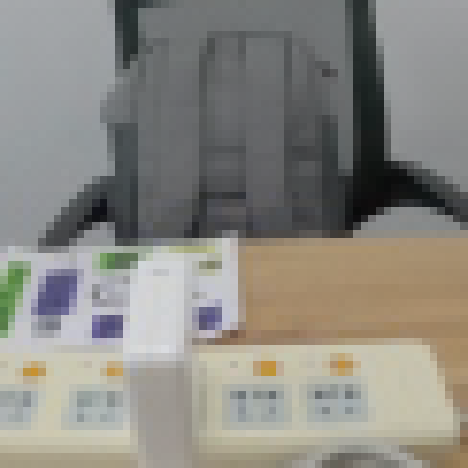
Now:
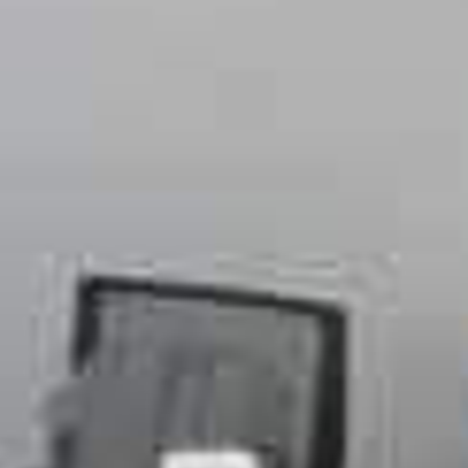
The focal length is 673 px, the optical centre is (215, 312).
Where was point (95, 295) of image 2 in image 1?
[132, 8]
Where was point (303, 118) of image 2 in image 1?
out of view
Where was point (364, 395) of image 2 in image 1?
[413, 79]
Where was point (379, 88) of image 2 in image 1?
out of view
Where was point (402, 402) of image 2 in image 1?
[452, 84]
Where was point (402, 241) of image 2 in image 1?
out of view
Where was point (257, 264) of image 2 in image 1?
out of view
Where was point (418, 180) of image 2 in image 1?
out of view
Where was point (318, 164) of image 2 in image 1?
out of view
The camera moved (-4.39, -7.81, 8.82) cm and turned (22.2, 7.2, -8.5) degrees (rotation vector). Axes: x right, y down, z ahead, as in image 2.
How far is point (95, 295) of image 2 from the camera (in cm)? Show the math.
Same point in image 1: (132, 8)
Lens distortion: too large to triangulate
Estimated depth ≈ 97.2 cm
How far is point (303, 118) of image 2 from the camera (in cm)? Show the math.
Same point in image 1: out of view, so can't triangulate
Estimated depth ≈ 142.6 cm
